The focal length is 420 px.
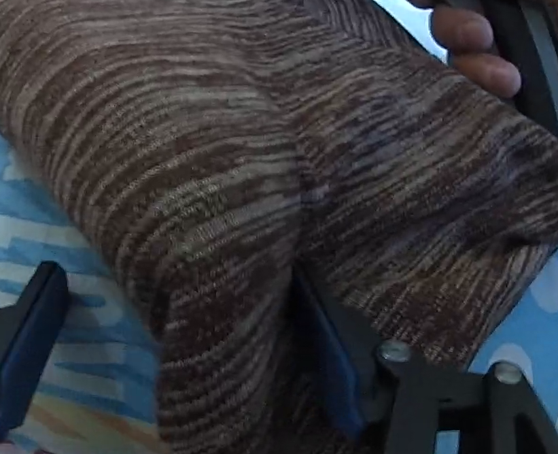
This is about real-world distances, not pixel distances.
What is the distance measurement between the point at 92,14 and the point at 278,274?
10.9 centimetres

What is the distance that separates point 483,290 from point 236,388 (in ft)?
0.300

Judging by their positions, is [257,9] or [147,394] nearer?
[147,394]

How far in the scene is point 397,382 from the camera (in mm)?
75

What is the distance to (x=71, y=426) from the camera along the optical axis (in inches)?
3.67

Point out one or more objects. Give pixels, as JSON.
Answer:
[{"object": "brown striped knitted garment", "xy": [219, 135]}]

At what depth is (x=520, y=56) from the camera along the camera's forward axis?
152 mm

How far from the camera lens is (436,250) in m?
0.133

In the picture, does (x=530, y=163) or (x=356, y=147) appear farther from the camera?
(x=530, y=163)

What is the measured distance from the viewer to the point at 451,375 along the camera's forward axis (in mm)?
81

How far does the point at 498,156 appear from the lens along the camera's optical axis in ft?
0.474

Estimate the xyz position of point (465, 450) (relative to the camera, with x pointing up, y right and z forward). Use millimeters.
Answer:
(-48, 43, 74)

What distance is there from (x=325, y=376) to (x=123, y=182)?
0.213 feet

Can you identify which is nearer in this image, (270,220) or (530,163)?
(270,220)

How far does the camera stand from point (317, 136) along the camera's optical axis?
0.411 ft

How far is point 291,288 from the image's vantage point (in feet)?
0.360

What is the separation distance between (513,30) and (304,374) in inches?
6.41

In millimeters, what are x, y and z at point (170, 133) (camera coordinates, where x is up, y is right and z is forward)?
(23, -26, 96)
